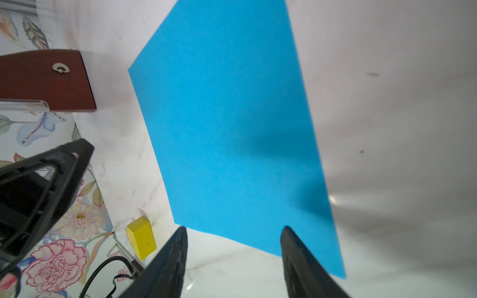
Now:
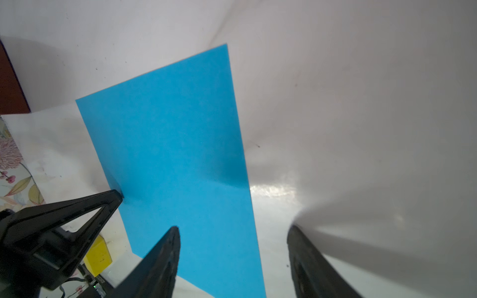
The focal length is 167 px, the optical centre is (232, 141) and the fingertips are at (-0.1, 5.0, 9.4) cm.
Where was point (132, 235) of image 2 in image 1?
[175, 206]
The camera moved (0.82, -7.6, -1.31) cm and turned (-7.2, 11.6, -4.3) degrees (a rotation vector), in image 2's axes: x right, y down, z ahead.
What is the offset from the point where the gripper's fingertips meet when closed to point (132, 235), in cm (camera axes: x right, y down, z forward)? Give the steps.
Same point in image 1: (175, 206)
Lens distortion: small
Corrected for the turn = (175, 206) rotated by (7.2, -11.6, 4.3) degrees = (133, 182)
Disparity in y = 182 − 235 = -53 px
Pixels from centre = 182 − 141 = 41 px
Depth = (focal length × move down − pixels from centre × move ahead) ÷ disparity = (167 × (-7.6) − 41 × (-1.31)) ÷ (-53) = (-1269.2 − (-53.71)) ÷ (-53) = -1215.49 ÷ (-53) = 22.9 cm
Right of the camera ≈ -13.6 cm
Down from the camera ≈ 12.2 cm
Offset = (right, down, depth) − fingertips = (-13.6, 12.2, 22.9) − (-0.1, 5.0, 9.4) = (-13.5, 7.2, 13.5) cm
Between the fingers? no
